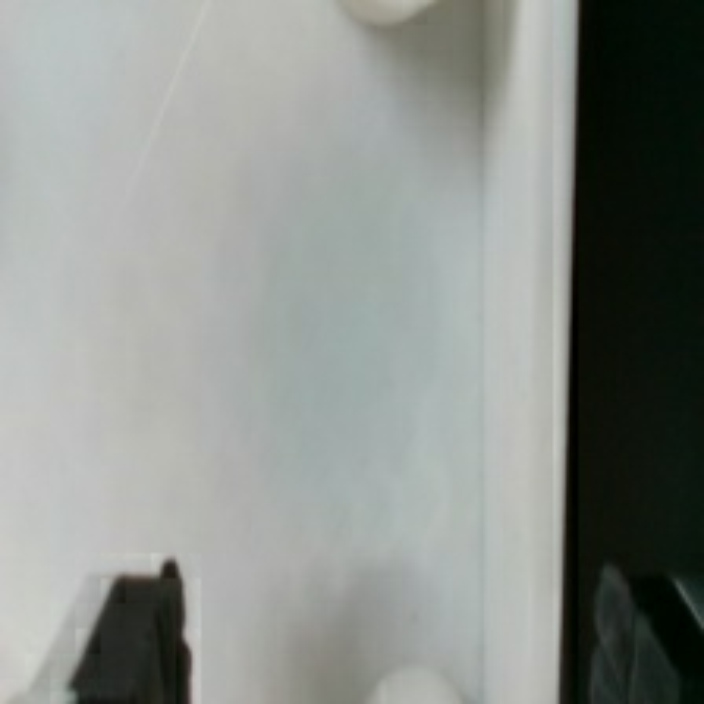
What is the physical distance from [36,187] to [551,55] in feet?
0.35

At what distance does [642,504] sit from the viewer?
124 mm

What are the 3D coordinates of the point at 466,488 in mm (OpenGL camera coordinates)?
(26, -19, -117)

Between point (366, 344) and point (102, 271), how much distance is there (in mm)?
55

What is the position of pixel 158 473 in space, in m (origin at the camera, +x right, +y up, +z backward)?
(-0.043, -0.015, -0.108)

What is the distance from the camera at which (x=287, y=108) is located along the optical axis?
0.10m

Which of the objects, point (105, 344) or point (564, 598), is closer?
point (105, 344)

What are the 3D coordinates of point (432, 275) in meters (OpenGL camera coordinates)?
(0.017, 0.009, -0.109)

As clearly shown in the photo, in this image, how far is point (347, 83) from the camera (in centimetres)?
10.1

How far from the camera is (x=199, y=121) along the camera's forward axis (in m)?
0.10

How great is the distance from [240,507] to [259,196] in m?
0.04

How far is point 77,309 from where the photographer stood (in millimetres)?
102

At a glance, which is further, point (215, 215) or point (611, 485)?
point (611, 485)

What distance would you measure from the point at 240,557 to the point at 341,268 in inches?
1.72

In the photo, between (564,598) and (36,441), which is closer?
(36,441)

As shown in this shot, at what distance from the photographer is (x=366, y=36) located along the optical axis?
3.94 inches

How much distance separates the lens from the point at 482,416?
11.5 cm

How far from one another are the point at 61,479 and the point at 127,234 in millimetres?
33

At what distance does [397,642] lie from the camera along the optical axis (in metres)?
0.12

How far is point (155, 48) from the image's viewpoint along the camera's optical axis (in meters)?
0.10

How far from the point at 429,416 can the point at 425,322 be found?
1.2cm
